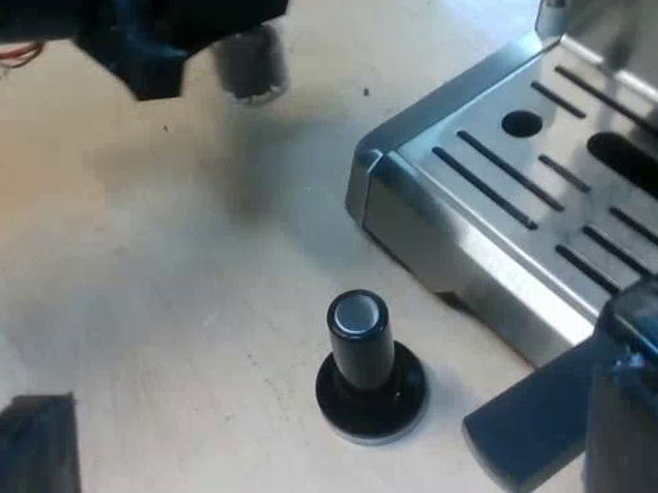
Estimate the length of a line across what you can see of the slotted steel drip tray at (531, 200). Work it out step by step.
Actual size ~ 13.6 cm
Edges: (420, 278), (656, 104)
Size in the image = sqrt((656 - 420)**2 + (278 - 104)**2) = 293 px
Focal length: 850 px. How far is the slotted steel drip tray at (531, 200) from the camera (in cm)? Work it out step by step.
Distance from the camera = focal length * actual size / size in the image = 850 * 13.6 / 293 = 39.5 cm
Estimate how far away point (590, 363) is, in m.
0.219
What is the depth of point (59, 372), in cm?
42.3
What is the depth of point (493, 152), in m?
0.396
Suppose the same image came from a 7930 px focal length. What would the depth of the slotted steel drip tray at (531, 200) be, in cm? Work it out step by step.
Distance from the camera = focal length * actual size / size in the image = 7930 * 13.6 / 293 = 368.1 cm
